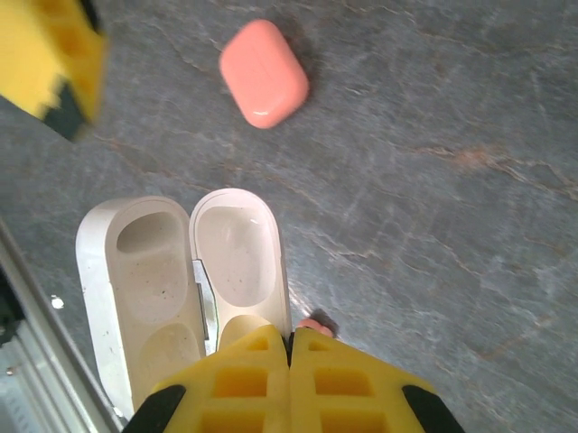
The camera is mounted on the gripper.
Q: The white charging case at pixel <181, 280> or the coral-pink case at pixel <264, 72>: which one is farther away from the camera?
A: coral-pink case
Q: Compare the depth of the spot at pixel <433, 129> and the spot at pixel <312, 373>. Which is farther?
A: spot at pixel <433, 129>
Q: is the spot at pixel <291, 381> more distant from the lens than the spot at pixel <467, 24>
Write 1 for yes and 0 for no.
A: 0
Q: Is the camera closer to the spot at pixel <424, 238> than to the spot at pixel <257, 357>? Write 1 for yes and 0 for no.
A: 0
